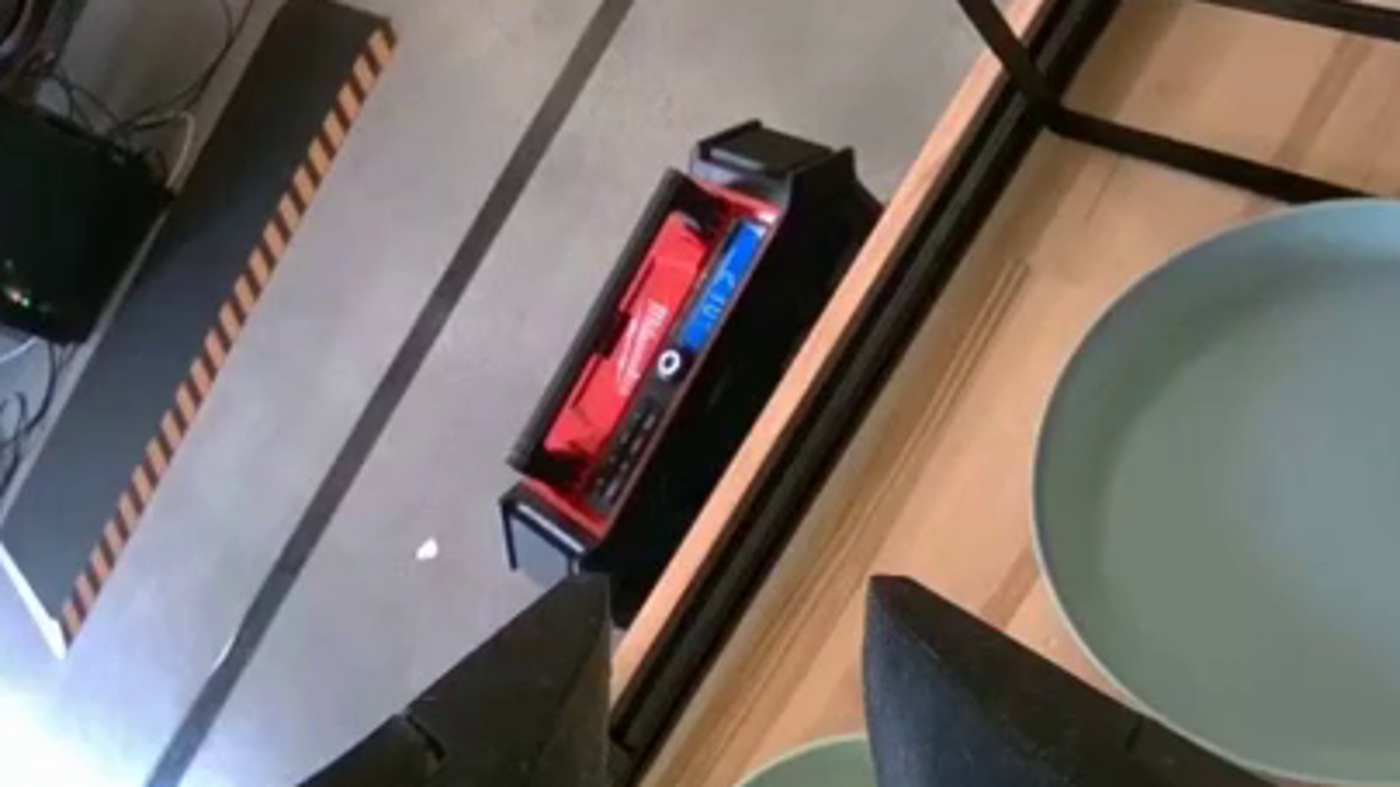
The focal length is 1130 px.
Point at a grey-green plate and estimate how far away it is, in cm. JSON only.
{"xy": [1391, 462], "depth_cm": 35.8}
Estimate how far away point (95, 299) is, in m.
2.782
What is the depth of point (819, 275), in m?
1.177
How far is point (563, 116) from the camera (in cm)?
200.4
